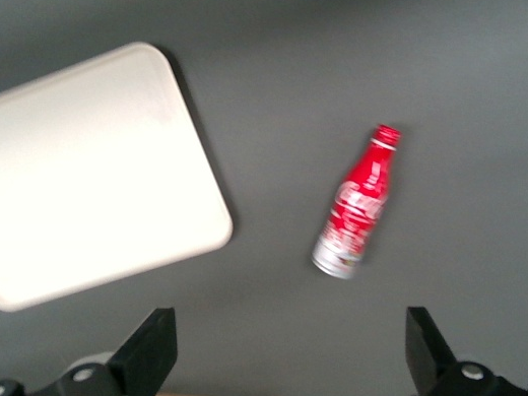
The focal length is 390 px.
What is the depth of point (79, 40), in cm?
47.4
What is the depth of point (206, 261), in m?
0.528
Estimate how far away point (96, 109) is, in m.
0.489
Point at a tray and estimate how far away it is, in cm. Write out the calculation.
Position in the image: (84, 175)
Edges: (50, 75), (113, 279)
Span in the image = √((113 − 50)² + (279 − 75)²) = 214 px
Real span ≈ 27.8 cm
Depth = focal length × real span / span in the image = 390 × 27.8 / 214 = 50.7 cm
